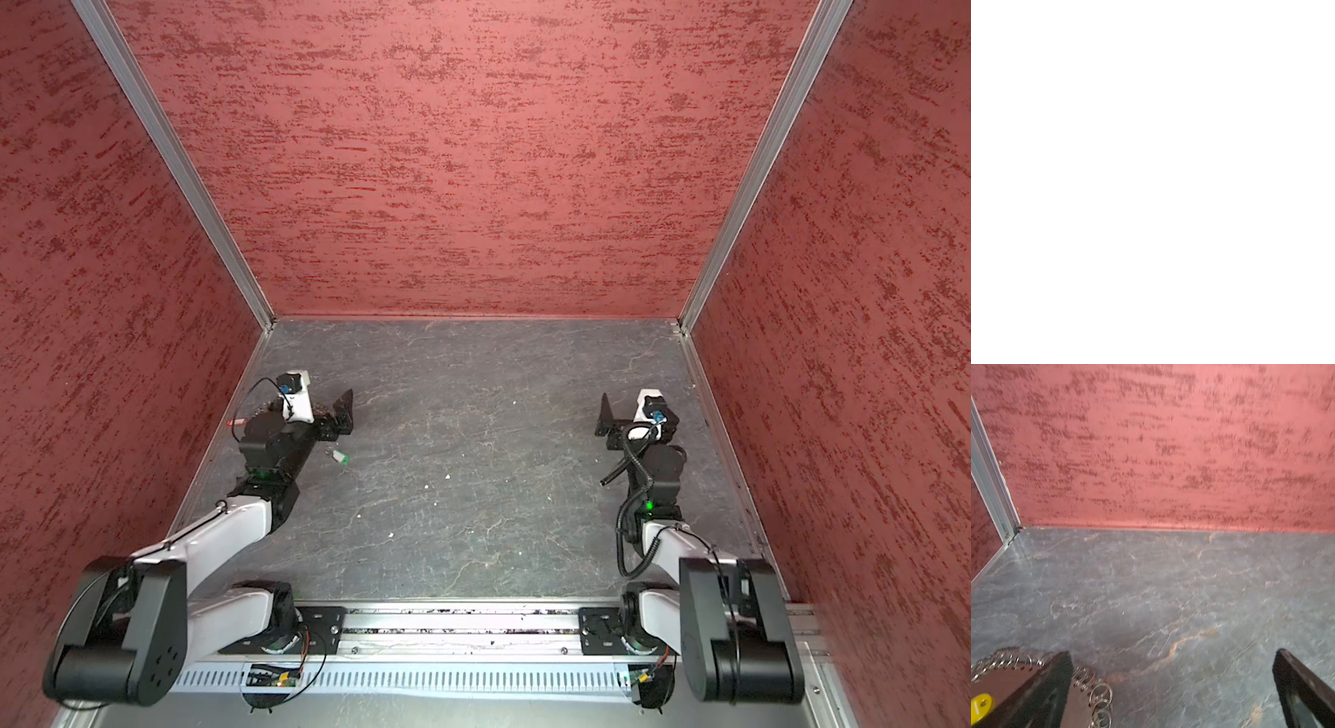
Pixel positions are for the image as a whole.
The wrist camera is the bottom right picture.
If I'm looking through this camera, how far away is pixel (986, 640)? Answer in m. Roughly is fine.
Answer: Maybe 0.29 m.
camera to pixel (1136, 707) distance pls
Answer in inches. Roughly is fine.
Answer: 9 in or so.
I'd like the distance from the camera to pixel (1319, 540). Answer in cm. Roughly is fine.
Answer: Pixel (1319, 540) sits about 48 cm away.
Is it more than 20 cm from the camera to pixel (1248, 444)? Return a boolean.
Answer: true
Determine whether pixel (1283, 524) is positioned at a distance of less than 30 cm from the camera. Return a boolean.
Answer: false
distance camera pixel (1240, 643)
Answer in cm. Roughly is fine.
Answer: It's about 28 cm away.
